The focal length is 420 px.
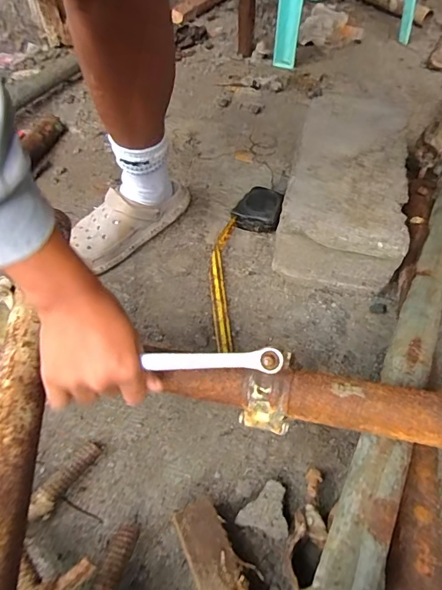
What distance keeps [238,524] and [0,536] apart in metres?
0.256

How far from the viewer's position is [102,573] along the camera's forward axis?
43.5 cm

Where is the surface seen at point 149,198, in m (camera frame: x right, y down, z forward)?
(-0.121, -0.164, 0.709)

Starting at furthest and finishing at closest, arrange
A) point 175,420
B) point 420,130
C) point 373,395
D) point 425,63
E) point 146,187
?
point 425,63, point 420,130, point 146,187, point 175,420, point 373,395

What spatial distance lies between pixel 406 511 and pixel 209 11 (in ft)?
5.192

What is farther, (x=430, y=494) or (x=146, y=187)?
(x=146, y=187)

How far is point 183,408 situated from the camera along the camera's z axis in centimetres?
57.1

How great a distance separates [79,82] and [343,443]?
44.74 inches

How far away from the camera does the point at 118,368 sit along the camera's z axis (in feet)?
1.173

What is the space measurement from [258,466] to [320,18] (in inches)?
54.69

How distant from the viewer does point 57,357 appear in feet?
1.156

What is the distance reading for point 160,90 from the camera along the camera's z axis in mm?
539

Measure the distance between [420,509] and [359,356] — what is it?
0.775 feet

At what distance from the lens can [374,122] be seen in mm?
753

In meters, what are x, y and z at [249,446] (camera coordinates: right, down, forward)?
(0.036, 0.195, 0.534)

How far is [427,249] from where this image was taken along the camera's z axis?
577 millimetres

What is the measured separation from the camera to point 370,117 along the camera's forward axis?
0.763m

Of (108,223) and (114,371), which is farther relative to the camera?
(108,223)

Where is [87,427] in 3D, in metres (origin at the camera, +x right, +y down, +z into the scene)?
(-0.179, 0.178, 0.559)

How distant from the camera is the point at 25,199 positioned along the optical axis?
303 mm

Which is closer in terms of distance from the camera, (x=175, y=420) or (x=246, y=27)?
(x=175, y=420)

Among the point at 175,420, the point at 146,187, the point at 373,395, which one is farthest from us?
the point at 146,187

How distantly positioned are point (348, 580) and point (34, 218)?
371 mm
